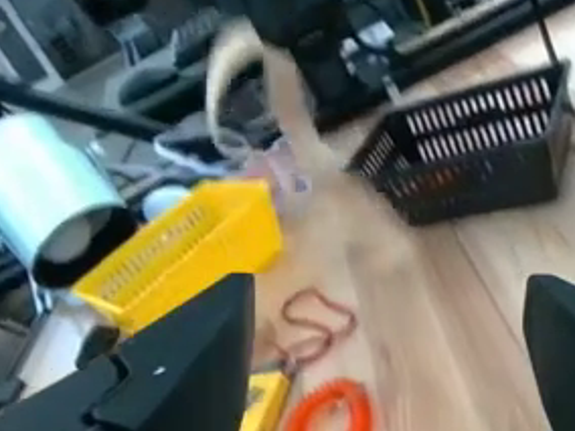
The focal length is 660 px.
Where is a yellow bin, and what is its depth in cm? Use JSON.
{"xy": [213, 237], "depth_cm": 49.9}
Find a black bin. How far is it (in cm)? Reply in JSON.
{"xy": [460, 156], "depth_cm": 43.6}
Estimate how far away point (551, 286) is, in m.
0.098
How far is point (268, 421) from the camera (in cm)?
36.6
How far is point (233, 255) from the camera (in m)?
0.514
